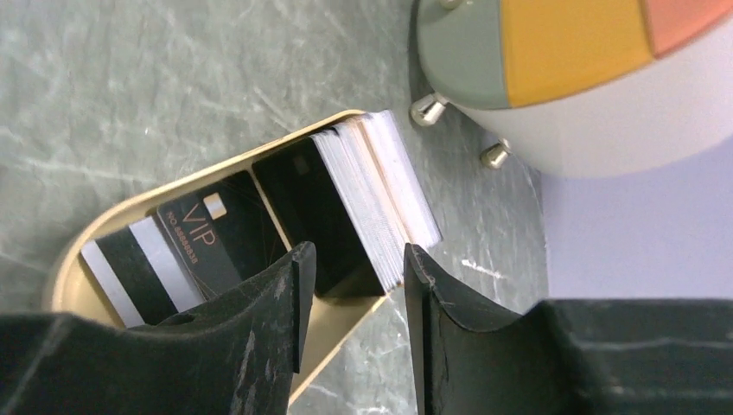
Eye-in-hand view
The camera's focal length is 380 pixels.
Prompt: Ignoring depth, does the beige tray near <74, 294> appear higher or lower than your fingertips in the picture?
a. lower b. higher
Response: a.

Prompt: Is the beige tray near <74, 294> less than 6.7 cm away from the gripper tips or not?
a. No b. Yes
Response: a.

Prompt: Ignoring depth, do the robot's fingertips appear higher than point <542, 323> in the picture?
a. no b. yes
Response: b.

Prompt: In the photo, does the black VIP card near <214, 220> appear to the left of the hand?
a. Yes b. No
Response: a.

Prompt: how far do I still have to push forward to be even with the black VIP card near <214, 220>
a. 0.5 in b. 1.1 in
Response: b.

